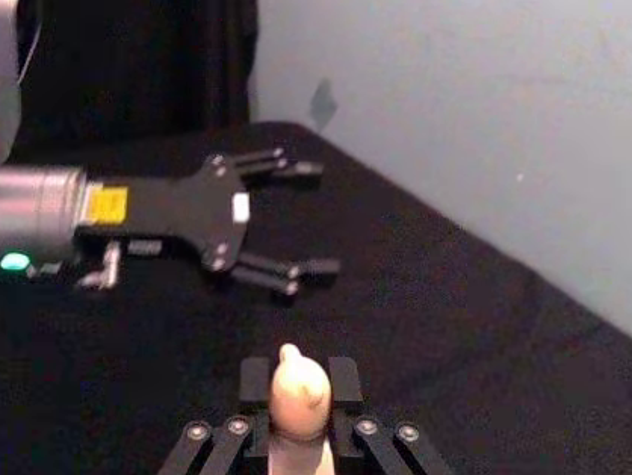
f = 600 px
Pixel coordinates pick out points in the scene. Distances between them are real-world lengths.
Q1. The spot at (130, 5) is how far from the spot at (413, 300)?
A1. 0.619 metres.

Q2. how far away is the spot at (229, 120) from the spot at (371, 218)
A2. 0.433 metres.

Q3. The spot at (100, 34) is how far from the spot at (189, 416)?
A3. 0.646 metres.

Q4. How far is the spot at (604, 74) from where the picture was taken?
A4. 0.441 metres.

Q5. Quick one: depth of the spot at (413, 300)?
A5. 0.502 metres.

